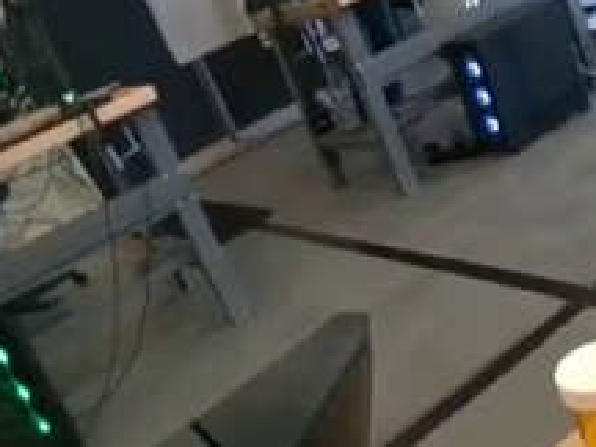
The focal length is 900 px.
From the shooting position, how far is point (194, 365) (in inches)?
108.98

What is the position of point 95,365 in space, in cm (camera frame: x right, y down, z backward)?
(-65.7, 46.9, -309.1)

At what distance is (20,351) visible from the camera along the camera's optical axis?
2.497 metres

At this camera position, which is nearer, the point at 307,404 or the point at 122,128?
the point at 307,404

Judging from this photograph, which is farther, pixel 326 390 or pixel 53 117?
pixel 53 117

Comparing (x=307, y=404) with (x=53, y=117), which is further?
(x=53, y=117)

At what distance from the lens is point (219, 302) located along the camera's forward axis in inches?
117.85

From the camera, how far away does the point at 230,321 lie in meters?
2.974

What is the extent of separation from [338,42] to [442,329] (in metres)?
1.405

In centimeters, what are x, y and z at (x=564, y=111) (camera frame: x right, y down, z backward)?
(105.1, -44.0, -341.1)

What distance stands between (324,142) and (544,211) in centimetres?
141.6

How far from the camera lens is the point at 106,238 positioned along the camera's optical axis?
8.754 feet

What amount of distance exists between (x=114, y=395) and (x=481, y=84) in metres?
1.674

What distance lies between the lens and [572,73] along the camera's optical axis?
341.6cm

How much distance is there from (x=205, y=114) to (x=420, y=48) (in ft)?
4.230

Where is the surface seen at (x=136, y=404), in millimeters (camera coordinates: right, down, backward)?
(-455, 522, -2692)

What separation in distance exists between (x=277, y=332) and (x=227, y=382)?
0.239 metres

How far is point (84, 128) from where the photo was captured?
2.529 m

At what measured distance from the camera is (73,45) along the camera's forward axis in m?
3.488

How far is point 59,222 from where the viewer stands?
2.876 metres

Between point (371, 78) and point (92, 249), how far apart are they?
1.184m
